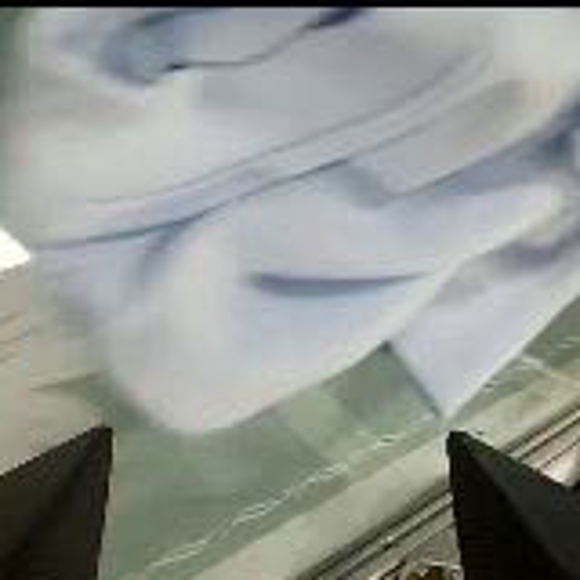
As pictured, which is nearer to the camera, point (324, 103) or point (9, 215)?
point (9, 215)

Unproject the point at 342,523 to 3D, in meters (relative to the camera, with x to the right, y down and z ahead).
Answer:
(0.023, 0.101, 0.372)

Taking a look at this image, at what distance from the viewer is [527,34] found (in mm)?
269

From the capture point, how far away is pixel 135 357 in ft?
0.732

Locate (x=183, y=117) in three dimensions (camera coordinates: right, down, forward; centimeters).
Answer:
(-2.3, -3.8, 19.3)

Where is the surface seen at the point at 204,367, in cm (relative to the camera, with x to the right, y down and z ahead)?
(-2.4, 2.2, 24.3)

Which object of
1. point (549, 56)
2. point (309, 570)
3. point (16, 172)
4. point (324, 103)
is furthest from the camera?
point (309, 570)

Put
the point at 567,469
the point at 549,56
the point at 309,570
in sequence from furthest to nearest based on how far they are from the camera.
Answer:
the point at 567,469, the point at 309,570, the point at 549,56

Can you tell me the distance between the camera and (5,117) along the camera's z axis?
6.43 inches

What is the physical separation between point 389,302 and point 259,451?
67 mm

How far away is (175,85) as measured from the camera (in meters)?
0.187

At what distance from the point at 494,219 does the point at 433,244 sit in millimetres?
34

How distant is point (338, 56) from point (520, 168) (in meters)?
0.116

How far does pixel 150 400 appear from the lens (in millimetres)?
234

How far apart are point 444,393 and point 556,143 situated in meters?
0.103

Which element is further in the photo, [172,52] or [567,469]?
[567,469]

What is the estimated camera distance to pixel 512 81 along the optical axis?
0.908 feet

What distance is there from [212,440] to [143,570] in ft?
0.174

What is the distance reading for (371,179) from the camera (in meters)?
0.253

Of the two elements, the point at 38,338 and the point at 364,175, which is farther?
the point at 364,175

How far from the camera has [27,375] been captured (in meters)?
0.200

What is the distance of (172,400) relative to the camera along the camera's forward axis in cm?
24.1
